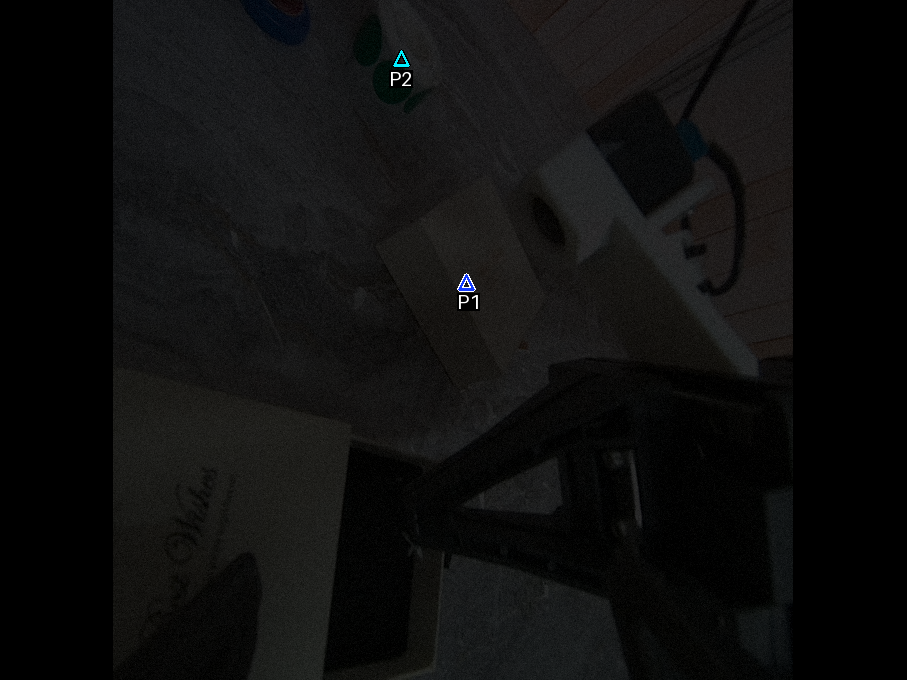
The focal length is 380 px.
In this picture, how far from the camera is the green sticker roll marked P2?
Roughly 22.0 cm
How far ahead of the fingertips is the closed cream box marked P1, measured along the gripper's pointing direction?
Roughly 13.5 cm
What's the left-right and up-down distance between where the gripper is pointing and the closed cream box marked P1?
Right 1.7 cm, up 2.5 cm
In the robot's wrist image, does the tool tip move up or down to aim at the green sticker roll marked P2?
Up
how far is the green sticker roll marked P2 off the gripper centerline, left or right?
Left 1.9 cm
